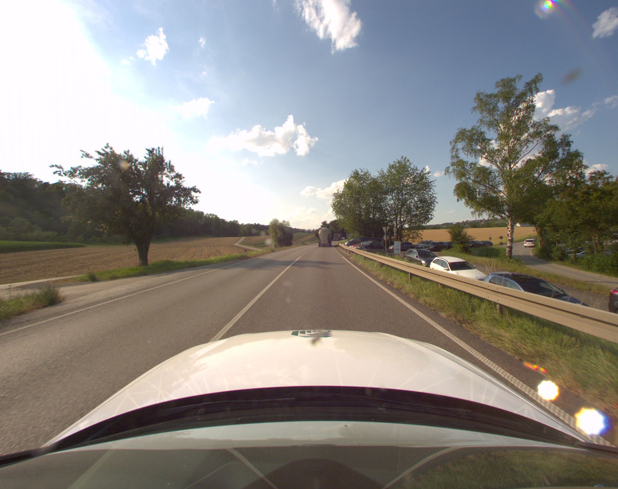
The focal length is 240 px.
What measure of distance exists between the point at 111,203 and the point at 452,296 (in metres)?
23.8

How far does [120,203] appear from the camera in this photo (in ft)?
62.0

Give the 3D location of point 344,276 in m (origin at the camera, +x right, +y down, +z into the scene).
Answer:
(1.47, 1.29, 10.03)

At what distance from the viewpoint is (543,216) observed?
3029 centimetres

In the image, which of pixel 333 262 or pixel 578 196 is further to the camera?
pixel 578 196

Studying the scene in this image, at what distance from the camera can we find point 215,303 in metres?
5.96

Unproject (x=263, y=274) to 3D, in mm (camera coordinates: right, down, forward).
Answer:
(-2025, 1305, 10871)

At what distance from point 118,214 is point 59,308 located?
61.0 feet

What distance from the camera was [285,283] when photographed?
8.64 m

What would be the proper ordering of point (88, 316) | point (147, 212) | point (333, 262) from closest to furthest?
point (88, 316), point (333, 262), point (147, 212)

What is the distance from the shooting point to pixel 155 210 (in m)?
22.4

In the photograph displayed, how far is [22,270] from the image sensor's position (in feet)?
132

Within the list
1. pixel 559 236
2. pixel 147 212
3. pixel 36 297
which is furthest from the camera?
pixel 559 236

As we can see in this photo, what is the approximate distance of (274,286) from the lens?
793 centimetres

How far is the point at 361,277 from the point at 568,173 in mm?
20135

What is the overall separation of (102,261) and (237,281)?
2501 inches

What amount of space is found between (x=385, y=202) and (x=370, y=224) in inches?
268

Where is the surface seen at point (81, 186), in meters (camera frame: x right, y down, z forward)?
(-19.09, -4.76, 20.35)

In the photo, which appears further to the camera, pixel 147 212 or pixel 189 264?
pixel 147 212

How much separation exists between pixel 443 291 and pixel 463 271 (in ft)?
36.3

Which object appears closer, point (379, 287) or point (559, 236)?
point (379, 287)

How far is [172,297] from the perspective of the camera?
6.69 metres

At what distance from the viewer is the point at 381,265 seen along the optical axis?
12.2m
